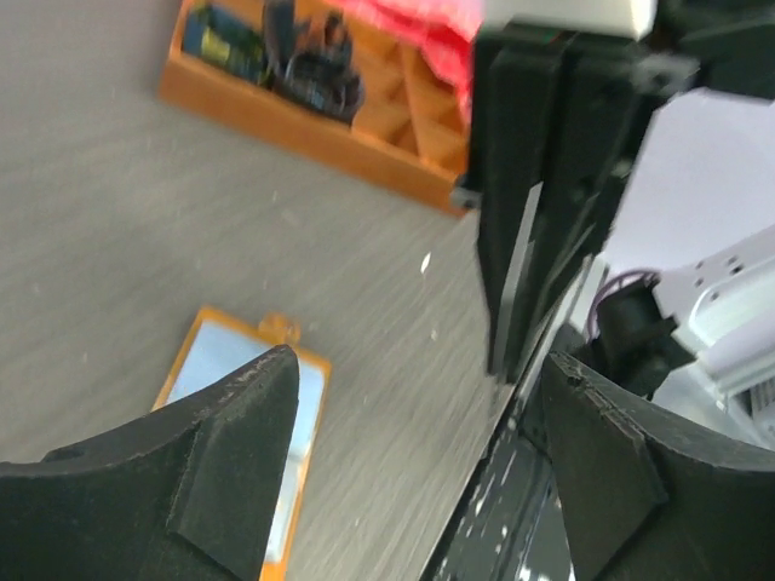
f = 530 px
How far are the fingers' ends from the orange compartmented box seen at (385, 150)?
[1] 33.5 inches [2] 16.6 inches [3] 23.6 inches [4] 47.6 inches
[2]
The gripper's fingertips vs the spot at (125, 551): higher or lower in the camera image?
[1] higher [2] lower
[1]
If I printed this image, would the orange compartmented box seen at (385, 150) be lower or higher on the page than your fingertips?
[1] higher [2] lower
[1]
